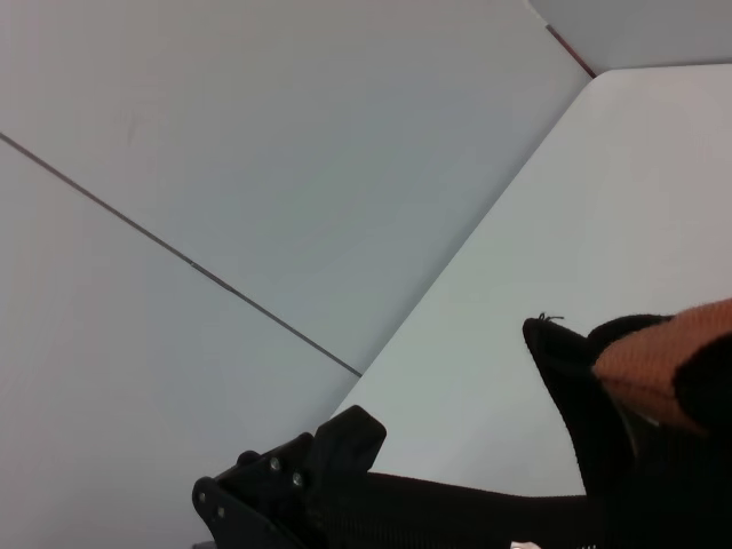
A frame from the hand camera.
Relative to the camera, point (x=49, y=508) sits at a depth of 65.8 cm.
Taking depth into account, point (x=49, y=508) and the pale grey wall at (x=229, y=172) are 35.9 cm apart.
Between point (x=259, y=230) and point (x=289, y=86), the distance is 13.6 cm.
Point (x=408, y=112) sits 67.6 cm from the camera.
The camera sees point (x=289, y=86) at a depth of 63.2 cm.
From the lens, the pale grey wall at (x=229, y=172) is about 63.3 cm away.
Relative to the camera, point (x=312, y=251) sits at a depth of 67.9 cm.
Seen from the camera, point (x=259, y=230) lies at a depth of 65.7 cm.
